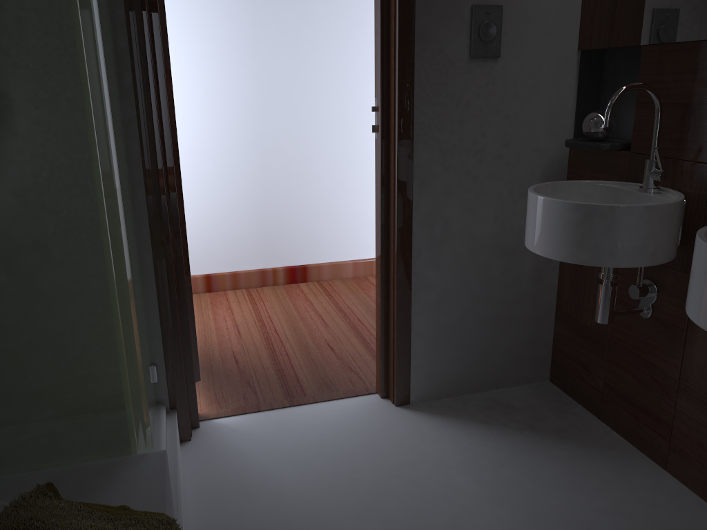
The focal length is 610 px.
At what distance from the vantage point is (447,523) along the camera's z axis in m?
1.70

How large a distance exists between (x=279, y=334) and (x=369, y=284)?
0.87m

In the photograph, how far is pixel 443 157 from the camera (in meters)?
2.09

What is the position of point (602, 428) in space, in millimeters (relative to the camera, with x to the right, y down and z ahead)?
(872, 575, 2146)

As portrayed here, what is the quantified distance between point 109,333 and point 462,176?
1348 millimetres

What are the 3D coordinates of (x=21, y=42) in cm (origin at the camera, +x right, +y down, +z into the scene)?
(-55, -37, 102)

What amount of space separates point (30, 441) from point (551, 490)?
142cm

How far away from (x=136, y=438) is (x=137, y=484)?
0.12 m

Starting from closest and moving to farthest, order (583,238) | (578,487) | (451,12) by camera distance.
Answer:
1. (583,238)
2. (578,487)
3. (451,12)

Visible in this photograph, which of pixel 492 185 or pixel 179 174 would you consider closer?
pixel 179 174

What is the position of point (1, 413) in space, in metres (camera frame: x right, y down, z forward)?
(-0.68, 0.29, 1.17)

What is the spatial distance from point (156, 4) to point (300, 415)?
1452 millimetres

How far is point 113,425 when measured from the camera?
1.24m

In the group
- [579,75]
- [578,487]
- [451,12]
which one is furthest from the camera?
[579,75]

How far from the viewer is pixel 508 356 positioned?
240cm

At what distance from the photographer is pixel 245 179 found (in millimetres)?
3497

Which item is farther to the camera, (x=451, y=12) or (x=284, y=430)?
(x=284, y=430)

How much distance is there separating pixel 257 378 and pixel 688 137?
178 centimetres

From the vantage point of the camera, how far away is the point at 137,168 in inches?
71.9

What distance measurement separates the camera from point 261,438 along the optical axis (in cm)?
212

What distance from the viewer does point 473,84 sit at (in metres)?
2.05

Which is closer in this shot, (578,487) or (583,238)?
(583,238)

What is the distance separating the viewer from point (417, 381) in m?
2.31
